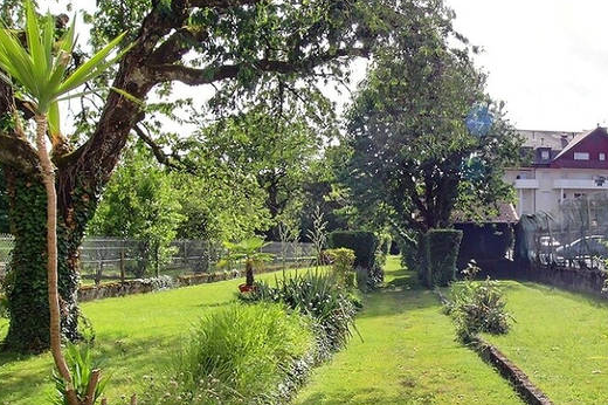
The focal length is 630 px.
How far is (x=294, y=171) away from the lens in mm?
15448

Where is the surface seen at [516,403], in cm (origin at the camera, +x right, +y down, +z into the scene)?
(193, 184, 540)

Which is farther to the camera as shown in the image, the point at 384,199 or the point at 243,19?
the point at 384,199

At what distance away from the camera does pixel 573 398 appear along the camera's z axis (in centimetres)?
506

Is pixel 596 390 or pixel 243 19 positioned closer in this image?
pixel 596 390

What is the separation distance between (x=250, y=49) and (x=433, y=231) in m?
12.7

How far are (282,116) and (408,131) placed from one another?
216 centimetres

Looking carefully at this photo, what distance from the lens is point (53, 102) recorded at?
3.63 metres

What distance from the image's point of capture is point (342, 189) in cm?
2360

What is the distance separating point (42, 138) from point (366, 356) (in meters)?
5.78

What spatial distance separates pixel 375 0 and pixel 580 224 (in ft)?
31.3

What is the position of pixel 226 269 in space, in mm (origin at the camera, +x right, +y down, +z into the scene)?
(-2876, 2790, 26775)

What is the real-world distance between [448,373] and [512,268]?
16773mm

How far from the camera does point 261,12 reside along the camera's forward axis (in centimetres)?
886

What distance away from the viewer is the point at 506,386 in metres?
6.06

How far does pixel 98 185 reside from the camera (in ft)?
30.7

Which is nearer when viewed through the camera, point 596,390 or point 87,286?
point 596,390

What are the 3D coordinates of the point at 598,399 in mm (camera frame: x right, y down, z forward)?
(2533, 1707, 4938)

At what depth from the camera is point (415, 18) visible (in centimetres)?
855

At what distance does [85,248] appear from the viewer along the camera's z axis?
61.9 ft

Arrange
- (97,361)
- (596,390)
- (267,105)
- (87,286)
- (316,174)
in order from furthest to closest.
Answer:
(316,174)
(87,286)
(267,105)
(97,361)
(596,390)

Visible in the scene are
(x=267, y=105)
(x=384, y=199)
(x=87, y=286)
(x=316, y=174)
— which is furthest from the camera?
(x=316, y=174)

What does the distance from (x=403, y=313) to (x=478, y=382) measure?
679 centimetres
